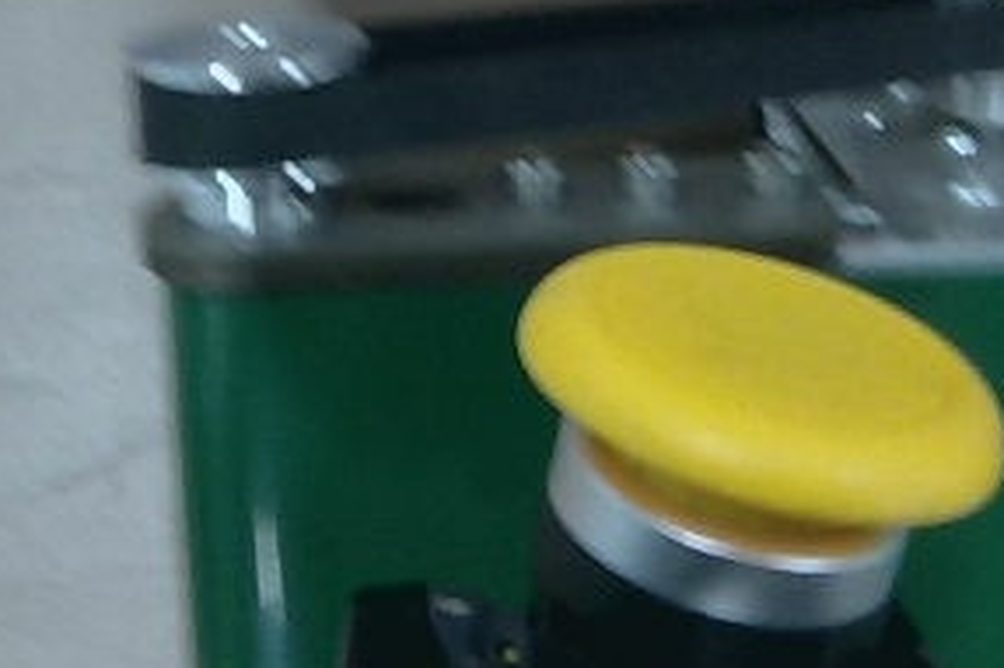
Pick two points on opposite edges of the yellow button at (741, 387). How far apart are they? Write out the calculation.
Real size: about 4.2 cm
Edge pixels: (521, 351), (1001, 431)
Apparent size = sqrt((1001 - 521)^2 + (431 - 351)^2) = 487 px
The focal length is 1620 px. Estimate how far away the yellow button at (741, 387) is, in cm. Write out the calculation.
Distance from the camera = focal length * real size / apparent size = 1620 * 4.2 / 487 = 14.0 cm
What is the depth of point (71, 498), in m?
0.273
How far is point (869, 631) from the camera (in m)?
0.138
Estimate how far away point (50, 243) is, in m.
0.260
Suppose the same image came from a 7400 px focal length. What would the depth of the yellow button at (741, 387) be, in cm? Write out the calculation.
Distance from the camera = focal length * real size / apparent size = 7400 * 4.2 / 487 = 63.8 cm
